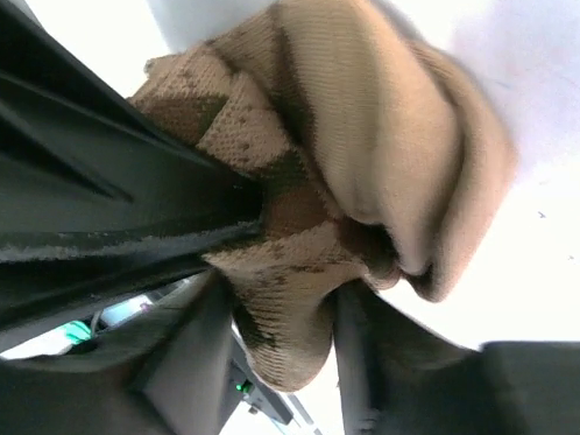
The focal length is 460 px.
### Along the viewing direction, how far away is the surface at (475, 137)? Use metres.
About 0.087 metres.

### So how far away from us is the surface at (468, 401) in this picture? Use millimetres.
About 36 millimetres.

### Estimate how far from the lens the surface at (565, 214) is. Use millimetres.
About 102 millimetres.

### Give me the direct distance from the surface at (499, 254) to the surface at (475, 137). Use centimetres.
About 4.9 centimetres.

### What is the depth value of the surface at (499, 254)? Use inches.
About 4.9 inches.

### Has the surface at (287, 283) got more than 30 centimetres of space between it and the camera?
No.

